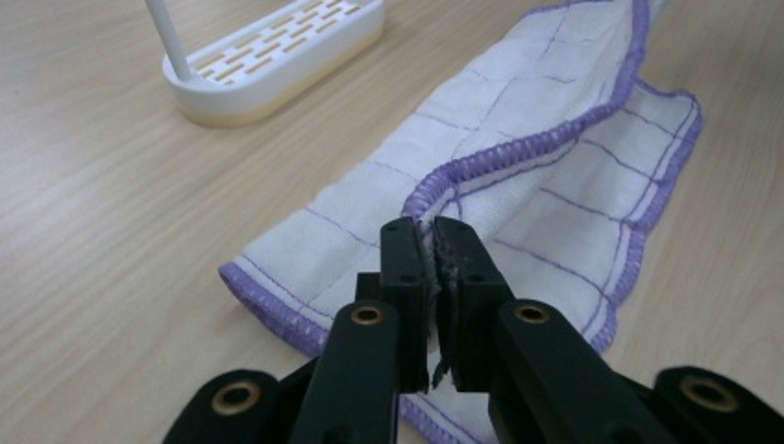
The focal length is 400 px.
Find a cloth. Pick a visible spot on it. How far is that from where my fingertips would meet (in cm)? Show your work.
Where the fingertips would meet: at (426, 248), depth ≈ 11.4 cm
Cloth: at (563, 198), depth ≈ 19.3 cm
Ahead = object depth − fingertip depth = 19.3 − 11.4 = 7.9 cm
Right of the fingertips ≈ 7.3 cm
Down from the fingertips ≈ -1.9 cm
Straight-line distance = √(ahead² + right² + down²) = √(7.9² + 7.3² + (-1.9)²) = 10.9 cm
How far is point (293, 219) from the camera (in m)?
0.180
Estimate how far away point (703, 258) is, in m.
0.187
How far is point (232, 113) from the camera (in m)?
0.220
